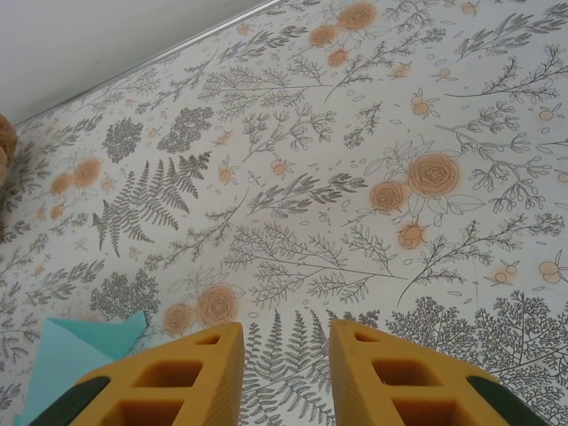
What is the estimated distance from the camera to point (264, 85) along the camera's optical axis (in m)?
0.380

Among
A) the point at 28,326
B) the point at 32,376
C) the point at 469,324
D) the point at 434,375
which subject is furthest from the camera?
the point at 28,326

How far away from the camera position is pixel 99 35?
46.2cm

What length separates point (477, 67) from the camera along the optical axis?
309mm

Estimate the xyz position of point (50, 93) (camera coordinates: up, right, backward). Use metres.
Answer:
(0.180, -0.356, -0.526)

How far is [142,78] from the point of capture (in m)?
0.451

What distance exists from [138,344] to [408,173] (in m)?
0.286

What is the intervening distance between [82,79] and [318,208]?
43.5 cm

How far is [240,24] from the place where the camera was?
1.402ft

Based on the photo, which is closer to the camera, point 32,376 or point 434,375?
point 434,375

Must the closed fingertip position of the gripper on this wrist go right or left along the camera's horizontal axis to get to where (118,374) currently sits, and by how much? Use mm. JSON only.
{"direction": "left", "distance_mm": 32}

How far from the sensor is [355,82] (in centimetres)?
34.5

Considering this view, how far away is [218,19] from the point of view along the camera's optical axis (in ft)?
1.547

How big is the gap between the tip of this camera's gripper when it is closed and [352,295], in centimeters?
19.2

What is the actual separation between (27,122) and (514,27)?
0.616 m

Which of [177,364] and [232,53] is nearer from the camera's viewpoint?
[177,364]

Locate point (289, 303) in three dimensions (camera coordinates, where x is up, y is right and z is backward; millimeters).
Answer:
(-76, 4, -289)

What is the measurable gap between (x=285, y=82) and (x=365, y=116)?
0.101m

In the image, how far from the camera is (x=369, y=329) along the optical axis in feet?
0.279

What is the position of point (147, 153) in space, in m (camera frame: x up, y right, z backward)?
(0.068, -0.158, -0.401)

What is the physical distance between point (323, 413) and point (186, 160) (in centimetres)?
27.4

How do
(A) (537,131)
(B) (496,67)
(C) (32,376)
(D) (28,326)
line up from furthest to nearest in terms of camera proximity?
1. (D) (28,326)
2. (C) (32,376)
3. (B) (496,67)
4. (A) (537,131)

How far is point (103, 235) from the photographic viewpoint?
1.247 feet

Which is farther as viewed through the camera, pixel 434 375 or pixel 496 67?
pixel 496 67

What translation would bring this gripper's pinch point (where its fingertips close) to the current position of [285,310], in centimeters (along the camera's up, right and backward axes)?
(-4.7, 0.0, -19.5)

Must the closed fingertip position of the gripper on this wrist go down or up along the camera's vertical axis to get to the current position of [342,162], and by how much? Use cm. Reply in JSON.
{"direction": "up", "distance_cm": 7.9}

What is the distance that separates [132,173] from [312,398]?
30.0cm
